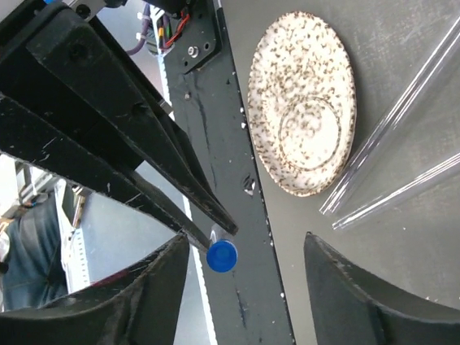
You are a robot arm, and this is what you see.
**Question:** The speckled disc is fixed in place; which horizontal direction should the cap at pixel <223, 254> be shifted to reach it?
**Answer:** right

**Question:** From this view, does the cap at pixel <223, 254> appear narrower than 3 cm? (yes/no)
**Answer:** yes

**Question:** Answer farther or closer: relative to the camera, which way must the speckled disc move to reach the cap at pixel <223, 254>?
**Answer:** closer

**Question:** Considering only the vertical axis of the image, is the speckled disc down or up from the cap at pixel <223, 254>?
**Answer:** up

